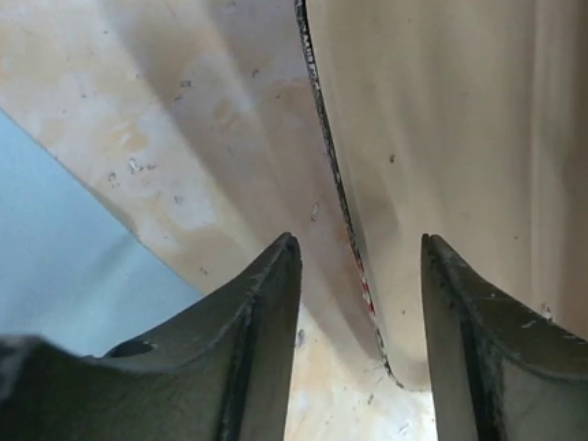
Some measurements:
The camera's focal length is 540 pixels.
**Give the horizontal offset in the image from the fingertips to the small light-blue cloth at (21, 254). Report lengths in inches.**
left: 3.5 in

